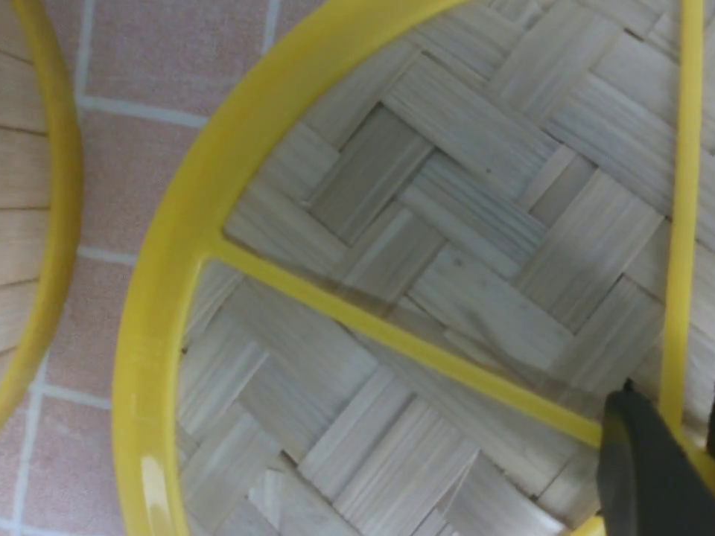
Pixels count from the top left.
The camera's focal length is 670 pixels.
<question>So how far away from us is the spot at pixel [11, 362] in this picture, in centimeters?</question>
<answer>18.4 cm</answer>
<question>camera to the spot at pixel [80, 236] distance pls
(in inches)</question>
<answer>8.0 in</answer>
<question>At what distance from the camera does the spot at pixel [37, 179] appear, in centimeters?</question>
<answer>17.7 cm</answer>
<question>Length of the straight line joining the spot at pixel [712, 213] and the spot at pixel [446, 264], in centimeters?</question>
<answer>5.9 cm</answer>
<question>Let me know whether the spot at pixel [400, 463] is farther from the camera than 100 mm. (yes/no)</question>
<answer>Yes</answer>
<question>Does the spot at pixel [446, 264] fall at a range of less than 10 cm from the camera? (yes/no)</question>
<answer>No</answer>
